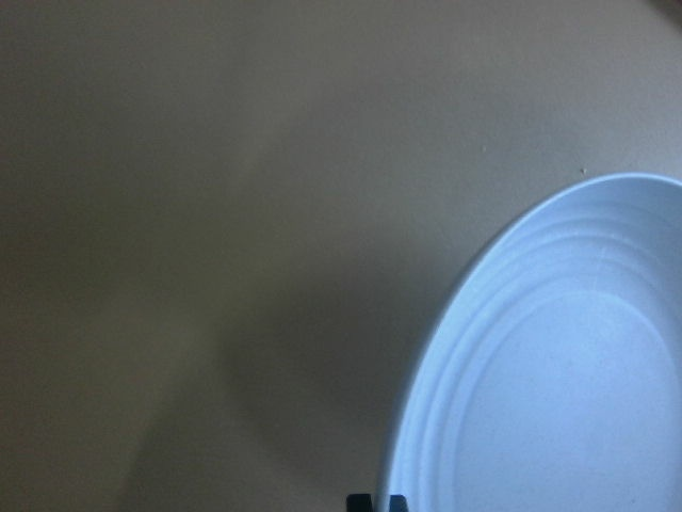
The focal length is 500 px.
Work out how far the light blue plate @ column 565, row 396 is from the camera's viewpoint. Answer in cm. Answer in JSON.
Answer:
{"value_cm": 19.8}
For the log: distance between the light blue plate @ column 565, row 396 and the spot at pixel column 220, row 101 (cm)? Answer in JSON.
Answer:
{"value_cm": 18.2}
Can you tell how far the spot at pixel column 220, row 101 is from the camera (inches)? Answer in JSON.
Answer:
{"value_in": 7.9}
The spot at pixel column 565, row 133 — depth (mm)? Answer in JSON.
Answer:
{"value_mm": 260}
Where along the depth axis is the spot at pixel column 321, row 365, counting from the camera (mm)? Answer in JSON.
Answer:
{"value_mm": 223}
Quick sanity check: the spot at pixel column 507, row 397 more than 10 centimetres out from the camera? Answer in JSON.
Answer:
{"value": true}
